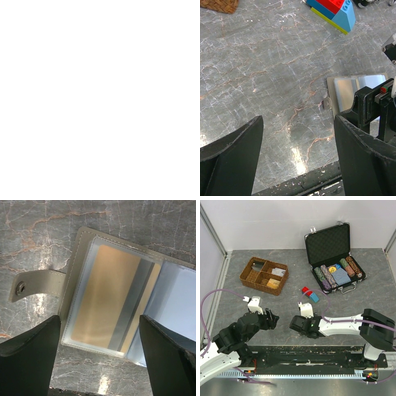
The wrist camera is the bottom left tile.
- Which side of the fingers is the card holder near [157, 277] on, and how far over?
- 4.8 centimeters to the right, more or less.
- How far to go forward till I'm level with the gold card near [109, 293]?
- 1.7 centimeters more.
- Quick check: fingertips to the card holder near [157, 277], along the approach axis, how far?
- Close to 2.5 centimeters.
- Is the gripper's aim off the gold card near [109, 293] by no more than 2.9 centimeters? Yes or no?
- Yes.
